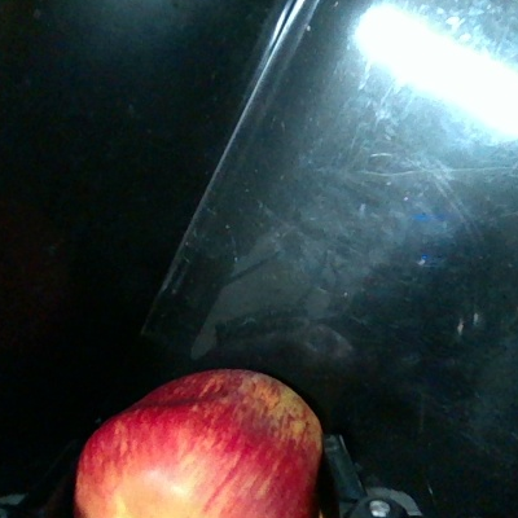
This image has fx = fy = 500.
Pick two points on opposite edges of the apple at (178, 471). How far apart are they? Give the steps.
Actual size ≈ 6.1 cm
Edge pixels: (77, 471), (319, 471)
Size in pixels = 319 − 77 = 242 px
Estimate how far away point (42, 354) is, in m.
0.136
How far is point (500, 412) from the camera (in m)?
0.143
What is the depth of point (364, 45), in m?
0.141
